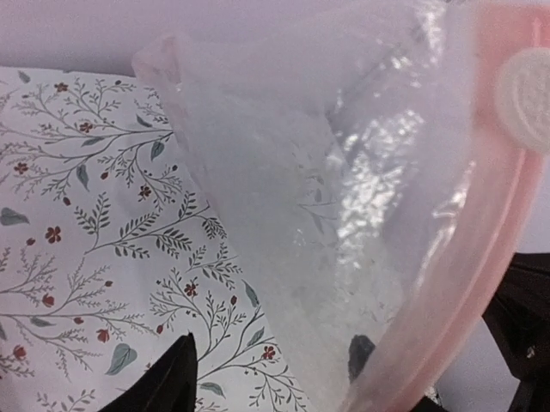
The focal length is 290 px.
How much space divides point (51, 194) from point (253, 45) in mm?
254

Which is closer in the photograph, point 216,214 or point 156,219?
point 156,219

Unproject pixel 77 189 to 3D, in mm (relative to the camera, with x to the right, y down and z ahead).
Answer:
(-193, -13, 247)

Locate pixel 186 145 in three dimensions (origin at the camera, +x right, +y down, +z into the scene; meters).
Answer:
(-0.107, -0.071, 0.354)

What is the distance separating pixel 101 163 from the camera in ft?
0.90

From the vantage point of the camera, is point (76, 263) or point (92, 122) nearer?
point (76, 263)

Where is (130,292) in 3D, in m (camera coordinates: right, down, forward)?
(-0.128, 0.081, 0.234)

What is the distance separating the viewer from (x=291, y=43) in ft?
0.90

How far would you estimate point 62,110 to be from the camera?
0.882ft

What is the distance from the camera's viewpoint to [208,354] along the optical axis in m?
0.25

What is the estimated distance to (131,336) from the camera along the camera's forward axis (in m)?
0.21

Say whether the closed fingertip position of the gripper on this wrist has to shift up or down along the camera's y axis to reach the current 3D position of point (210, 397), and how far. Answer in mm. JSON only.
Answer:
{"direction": "down", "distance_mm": 128}

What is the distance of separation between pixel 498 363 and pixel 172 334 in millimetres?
550

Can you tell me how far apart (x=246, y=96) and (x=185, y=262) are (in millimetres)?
174

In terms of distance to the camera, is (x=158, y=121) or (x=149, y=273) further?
(x=158, y=121)

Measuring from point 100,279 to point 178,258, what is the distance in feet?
0.27

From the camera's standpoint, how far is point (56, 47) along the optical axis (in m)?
0.27

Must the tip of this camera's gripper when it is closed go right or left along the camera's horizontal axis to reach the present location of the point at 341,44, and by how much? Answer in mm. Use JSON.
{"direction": "right", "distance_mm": 72}

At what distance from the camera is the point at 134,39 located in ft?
1.05

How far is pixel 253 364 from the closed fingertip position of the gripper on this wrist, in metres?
0.21

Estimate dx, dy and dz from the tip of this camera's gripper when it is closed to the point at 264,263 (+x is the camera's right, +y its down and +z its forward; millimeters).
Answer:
(-7, -1, 141)

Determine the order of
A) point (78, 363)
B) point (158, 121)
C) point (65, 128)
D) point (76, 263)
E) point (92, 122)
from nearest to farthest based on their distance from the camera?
point (78, 363)
point (76, 263)
point (65, 128)
point (92, 122)
point (158, 121)

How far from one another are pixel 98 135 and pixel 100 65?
12.9 cm

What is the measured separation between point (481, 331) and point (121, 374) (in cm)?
54.6

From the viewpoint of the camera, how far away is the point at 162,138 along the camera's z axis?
0.34 metres

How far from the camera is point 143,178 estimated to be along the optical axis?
29.7cm

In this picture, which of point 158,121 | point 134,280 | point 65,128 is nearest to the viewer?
point 134,280
